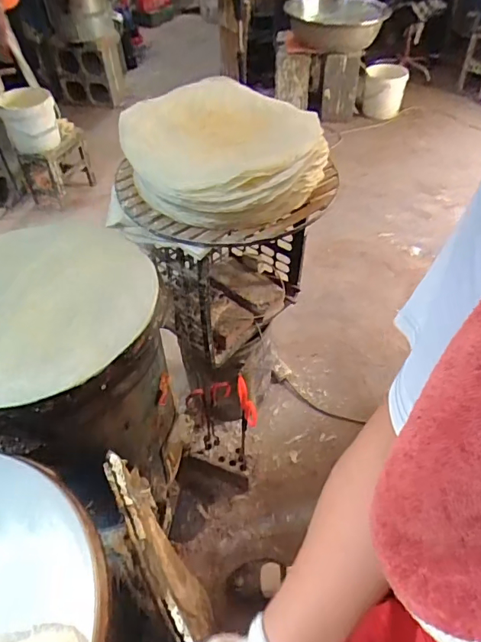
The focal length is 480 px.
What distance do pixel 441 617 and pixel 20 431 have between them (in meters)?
0.585

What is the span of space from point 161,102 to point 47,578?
839 millimetres

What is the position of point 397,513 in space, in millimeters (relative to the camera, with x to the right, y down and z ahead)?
(76, 93, 234)

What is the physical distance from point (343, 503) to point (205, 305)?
2.472ft

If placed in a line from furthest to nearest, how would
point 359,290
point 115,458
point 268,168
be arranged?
point 359,290
point 268,168
point 115,458

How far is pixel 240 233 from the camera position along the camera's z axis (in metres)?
0.925

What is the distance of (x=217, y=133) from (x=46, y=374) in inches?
22.66

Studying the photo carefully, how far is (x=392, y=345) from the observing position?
1807 mm

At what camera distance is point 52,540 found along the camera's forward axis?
496 millimetres

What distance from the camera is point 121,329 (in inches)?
28.34

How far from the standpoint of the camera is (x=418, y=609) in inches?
9.17

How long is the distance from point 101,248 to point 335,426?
41.96 inches

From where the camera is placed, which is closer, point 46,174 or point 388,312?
point 388,312

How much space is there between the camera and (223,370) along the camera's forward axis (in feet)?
4.599

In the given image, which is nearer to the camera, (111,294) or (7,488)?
(7,488)

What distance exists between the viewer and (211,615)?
120.8 cm

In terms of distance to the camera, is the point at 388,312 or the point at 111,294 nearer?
the point at 111,294

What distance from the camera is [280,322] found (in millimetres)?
1902

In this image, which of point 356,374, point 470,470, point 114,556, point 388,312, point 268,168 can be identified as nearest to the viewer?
point 470,470

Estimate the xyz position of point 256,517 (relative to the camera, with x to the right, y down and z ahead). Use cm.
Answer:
(4.7, 58.7, 144.5)

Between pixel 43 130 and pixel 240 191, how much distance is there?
199.2 centimetres

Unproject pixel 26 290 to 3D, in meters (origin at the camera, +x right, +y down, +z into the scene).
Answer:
(-0.334, -0.047, 0.753)

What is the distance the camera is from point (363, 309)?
77.76 inches
